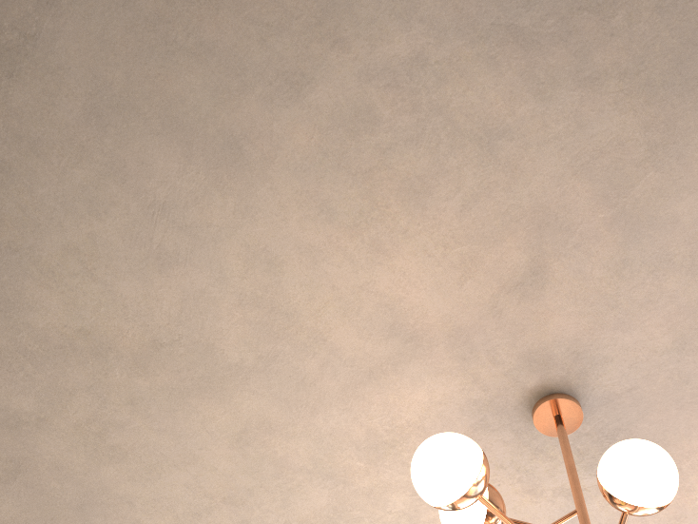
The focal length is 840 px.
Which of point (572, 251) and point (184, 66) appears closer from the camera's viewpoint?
point (184, 66)

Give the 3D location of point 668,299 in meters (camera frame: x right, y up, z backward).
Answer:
(1.03, -0.12, -2.78)

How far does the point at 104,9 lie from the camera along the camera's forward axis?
96.7 inches

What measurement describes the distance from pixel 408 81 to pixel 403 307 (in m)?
0.76

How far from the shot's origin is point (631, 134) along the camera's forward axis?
2.55m

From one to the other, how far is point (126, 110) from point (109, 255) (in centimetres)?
51

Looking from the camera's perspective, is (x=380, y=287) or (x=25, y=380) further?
(x=25, y=380)

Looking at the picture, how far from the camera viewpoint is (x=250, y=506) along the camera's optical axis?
10.9ft

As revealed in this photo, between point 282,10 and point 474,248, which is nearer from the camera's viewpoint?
point 282,10

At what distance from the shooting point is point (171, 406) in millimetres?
3098

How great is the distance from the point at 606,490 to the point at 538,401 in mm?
903

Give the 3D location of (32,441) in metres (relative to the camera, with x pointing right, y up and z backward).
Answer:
(-1.25, -0.71, -3.22)

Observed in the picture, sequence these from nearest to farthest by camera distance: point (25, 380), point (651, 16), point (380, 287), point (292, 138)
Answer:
point (651, 16) < point (292, 138) < point (380, 287) < point (25, 380)

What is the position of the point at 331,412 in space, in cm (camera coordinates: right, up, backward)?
(-6, -55, -307)

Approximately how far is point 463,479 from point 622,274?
3.61ft

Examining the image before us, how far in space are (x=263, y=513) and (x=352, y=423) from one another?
592 mm

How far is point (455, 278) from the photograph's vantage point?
2.79m

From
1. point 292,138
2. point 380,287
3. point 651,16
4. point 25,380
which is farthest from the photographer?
point 25,380

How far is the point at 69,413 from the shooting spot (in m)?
3.14

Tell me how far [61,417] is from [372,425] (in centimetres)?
120

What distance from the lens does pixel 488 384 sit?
2.97m

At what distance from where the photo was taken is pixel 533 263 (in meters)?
2.75

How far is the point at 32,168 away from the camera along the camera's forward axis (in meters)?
2.69
